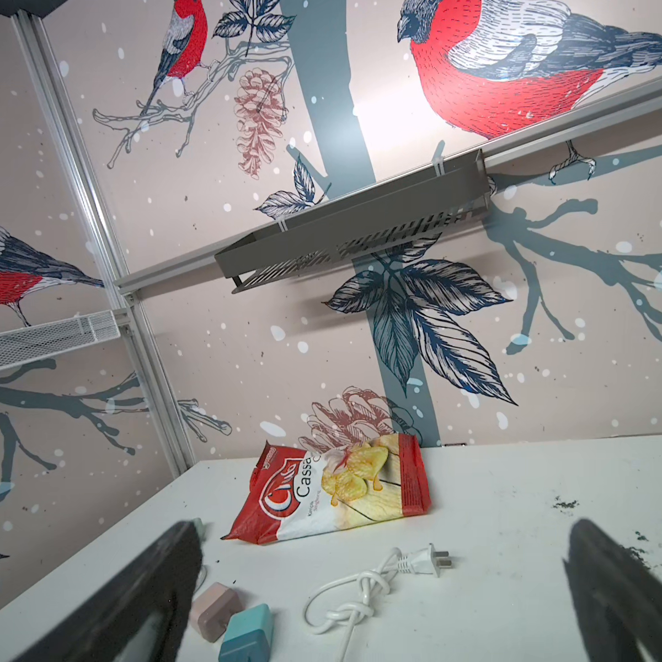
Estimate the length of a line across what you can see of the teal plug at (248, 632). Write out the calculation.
Real size: about 4.6 cm
Opposite edges: (225, 632), (272, 632)
Apparent size = 272 - 225 = 47 px
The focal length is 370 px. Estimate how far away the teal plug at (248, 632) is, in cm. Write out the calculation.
Distance from the camera = focal length * real size / apparent size = 370 * 4.6 / 47 = 36.2 cm
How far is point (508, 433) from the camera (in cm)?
62.8
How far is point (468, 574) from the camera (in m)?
0.39
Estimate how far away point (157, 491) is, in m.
0.85
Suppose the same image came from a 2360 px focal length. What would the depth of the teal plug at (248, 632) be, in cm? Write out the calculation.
Distance from the camera = focal length * real size / apparent size = 2360 * 4.6 / 47 = 231.0 cm
